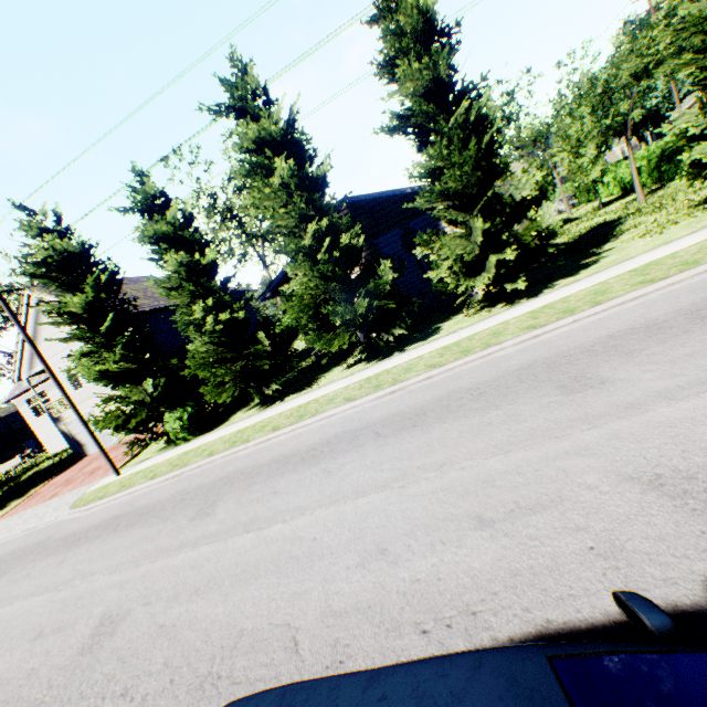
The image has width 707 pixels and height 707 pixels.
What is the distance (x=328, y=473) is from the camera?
6.94 meters

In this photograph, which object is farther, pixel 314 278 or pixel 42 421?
pixel 42 421

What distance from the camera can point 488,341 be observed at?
9.55 metres

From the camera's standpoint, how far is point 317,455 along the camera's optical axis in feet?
26.2

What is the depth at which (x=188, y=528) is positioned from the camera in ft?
24.7

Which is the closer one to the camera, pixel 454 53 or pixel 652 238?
pixel 454 53

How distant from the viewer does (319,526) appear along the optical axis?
5.44 meters

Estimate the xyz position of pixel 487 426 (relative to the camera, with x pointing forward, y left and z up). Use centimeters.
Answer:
(587, -223, -122)

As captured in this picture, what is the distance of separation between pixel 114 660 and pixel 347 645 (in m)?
3.67

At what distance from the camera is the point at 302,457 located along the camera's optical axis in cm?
830

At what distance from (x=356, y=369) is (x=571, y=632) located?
11.8 metres

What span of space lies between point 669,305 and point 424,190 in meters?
7.76

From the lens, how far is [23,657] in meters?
5.82

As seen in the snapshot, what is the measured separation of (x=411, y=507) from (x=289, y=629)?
201 centimetres

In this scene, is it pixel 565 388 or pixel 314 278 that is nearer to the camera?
pixel 565 388

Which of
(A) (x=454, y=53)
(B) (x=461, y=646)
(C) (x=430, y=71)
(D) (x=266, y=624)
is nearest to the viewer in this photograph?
(B) (x=461, y=646)

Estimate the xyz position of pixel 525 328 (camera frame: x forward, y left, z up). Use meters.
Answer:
(9.20, -4.47, 0.65)

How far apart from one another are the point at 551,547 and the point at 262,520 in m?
4.80

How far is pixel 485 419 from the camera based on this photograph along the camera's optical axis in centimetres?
613

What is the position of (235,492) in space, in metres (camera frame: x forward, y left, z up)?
(8.20, 2.73, -3.22)

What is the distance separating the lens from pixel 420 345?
12.7 m

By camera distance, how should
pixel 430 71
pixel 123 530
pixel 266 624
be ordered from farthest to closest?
pixel 430 71, pixel 123 530, pixel 266 624

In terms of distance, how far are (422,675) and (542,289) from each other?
13.2 m
